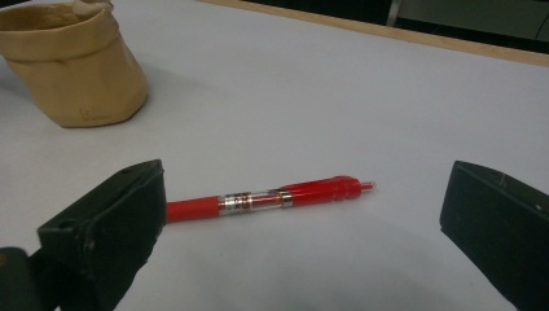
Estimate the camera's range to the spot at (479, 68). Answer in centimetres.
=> Roughly 29 centimetres from the viewpoint.
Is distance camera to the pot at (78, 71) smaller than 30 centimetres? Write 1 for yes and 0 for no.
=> 1
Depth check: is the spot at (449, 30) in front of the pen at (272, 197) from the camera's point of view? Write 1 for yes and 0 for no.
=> 0
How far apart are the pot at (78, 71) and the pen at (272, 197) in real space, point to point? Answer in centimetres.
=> Looks like 16 centimetres.
